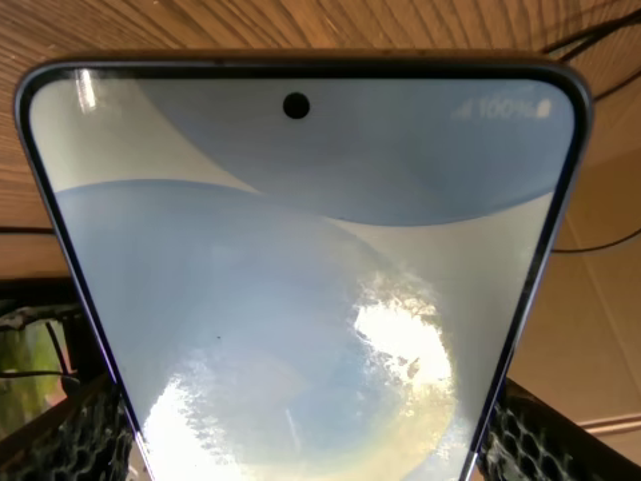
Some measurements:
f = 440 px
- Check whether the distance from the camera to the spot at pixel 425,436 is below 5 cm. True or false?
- False
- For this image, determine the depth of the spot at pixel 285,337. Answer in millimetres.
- 81 mm
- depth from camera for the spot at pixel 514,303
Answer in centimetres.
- 7.6 cm
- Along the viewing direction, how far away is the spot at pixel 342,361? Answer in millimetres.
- 85 mm
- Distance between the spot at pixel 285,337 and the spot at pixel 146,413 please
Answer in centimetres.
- 3.8 cm
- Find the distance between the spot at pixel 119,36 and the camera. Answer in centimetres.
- 15.8 cm
